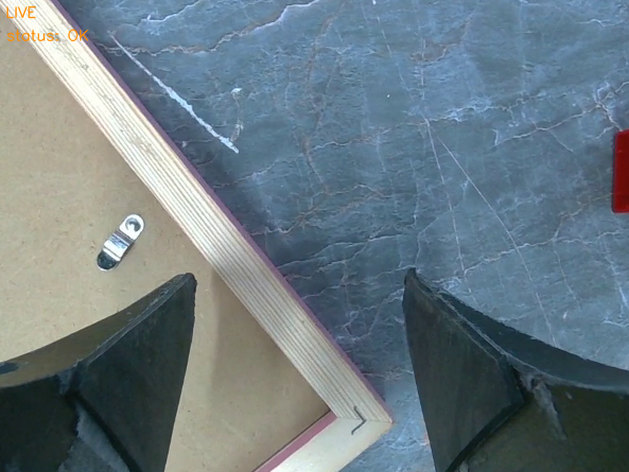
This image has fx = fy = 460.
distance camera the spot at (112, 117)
About 15.1 cm.
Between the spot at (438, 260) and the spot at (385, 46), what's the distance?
About 8.6 cm.
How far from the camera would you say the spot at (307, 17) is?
About 17.8 cm.
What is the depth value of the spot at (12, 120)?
About 17.0 cm.
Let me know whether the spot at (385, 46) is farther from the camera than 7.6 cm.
Yep.
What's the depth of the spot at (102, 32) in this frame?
About 17.6 cm.
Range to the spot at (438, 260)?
About 18.0 cm.
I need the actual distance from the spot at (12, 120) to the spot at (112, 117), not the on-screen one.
About 5.2 cm.
